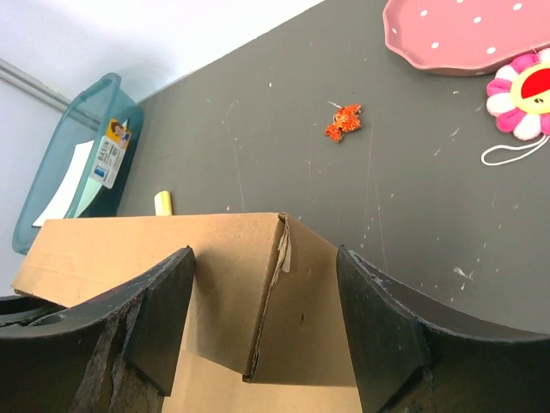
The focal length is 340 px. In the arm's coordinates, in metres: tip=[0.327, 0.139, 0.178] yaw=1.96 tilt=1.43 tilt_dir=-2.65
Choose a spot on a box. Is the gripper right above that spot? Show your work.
Box: at (264, 316)
Going straight down, the gripper lands at: (266, 255)
Error right in the image ≈ 0.007 m
Error up in the image ≈ -0.030 m
Image right, in the arm's axes = (cos(yaw), sin(yaw)) = (cos(1.96), sin(1.96)) = (-0.379, 0.925)
Image up, in the arm's axes = (-sin(yaw), cos(yaw)) = (-0.925, -0.379)
Move = error right × image right + error up × image up = 0.007 × (-0.379, 0.925) + (-0.030) × (-0.925, -0.379) = (0.025, 0.018) m
New position = tip + move = (0.327, 0.139) + (0.025, 0.018) = (0.352, 0.157) m
Distance to move = √(0.025² + 0.018²) = 0.031 m
Lined up (within 0.02 m)? 0.031 ≥ 0.02, so no
